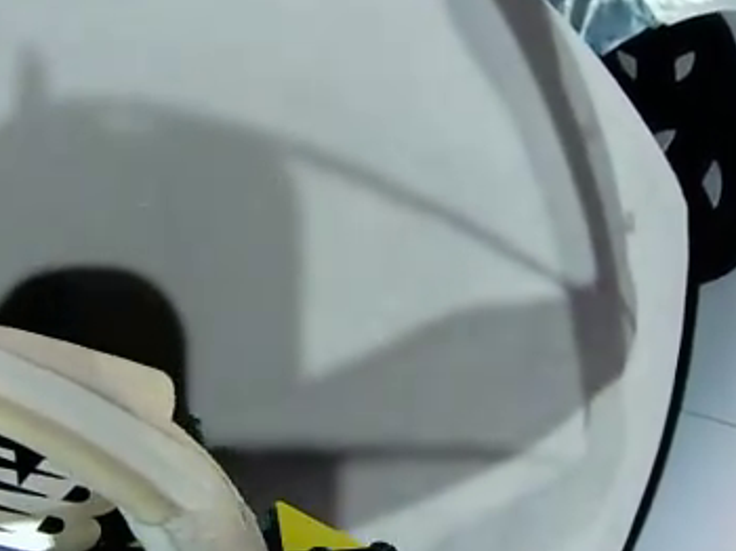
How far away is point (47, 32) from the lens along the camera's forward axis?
116 mm

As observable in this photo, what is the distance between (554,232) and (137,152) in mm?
264

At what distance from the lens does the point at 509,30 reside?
0.28 metres

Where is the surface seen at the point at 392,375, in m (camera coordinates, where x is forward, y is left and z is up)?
(0.207, -0.012, -0.046)

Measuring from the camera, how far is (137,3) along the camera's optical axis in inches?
5.36

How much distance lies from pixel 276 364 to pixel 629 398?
1.407ft

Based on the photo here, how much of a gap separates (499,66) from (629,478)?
1.674ft

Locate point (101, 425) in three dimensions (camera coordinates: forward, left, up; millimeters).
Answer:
(65, 46, -26)

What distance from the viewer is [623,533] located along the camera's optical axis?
51.3 centimetres

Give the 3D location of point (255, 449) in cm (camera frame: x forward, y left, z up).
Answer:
(16.5, 4.4, -7.0)

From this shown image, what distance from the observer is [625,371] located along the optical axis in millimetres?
405

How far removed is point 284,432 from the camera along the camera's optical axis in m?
0.17

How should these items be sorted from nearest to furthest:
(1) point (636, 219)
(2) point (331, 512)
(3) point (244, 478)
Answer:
(3) point (244, 478), (2) point (331, 512), (1) point (636, 219)

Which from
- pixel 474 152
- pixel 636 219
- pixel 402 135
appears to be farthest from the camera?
pixel 636 219

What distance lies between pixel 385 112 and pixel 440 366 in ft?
0.42

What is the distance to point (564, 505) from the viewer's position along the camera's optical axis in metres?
0.34

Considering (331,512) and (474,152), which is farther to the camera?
(474,152)

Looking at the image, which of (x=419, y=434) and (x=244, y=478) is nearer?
(x=244, y=478)

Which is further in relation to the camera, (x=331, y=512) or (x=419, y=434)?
(x=419, y=434)

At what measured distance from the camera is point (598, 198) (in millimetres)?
348

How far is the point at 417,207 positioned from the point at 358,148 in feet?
0.14

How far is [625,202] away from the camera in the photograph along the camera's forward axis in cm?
39.2

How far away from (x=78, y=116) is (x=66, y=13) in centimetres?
4.8
